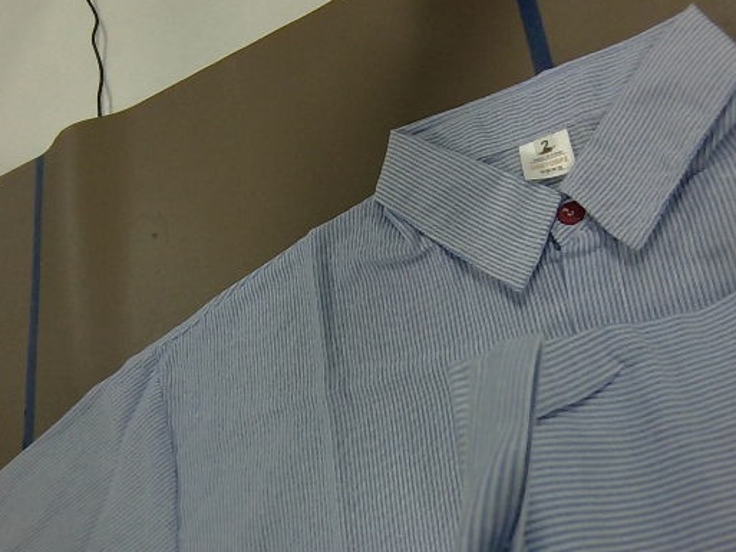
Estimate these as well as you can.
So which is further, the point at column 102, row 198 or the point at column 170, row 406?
The point at column 102, row 198

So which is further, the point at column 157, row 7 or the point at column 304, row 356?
The point at column 157, row 7

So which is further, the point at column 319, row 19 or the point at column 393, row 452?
The point at column 319, row 19

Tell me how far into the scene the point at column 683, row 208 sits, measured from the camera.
297 millimetres

